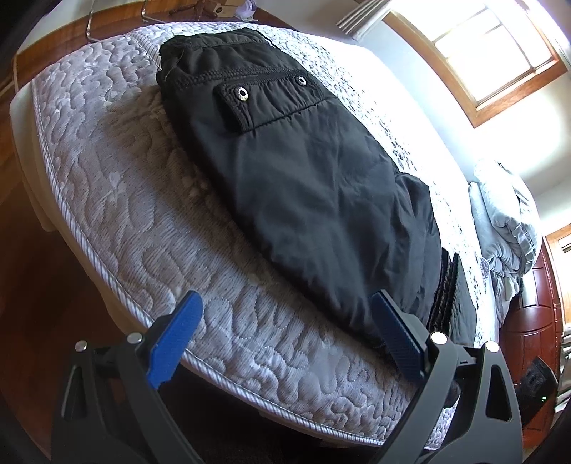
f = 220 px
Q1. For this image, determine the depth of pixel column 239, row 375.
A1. Its depth is about 12.9 centimeters.

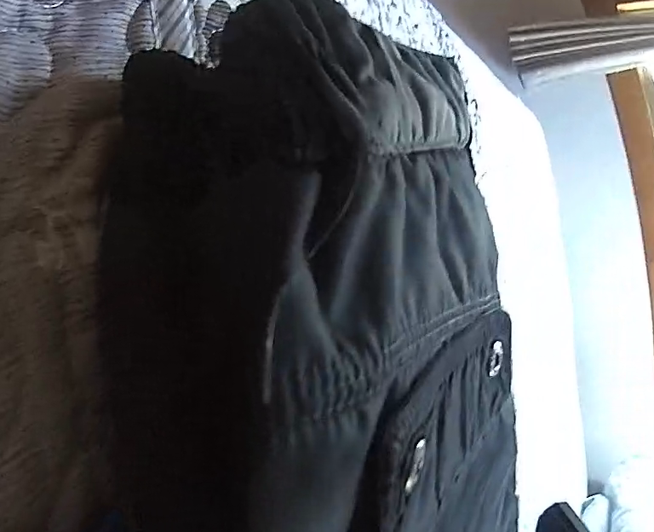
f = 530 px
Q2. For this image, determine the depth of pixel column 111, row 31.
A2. Its depth is about 12.0 centimeters.

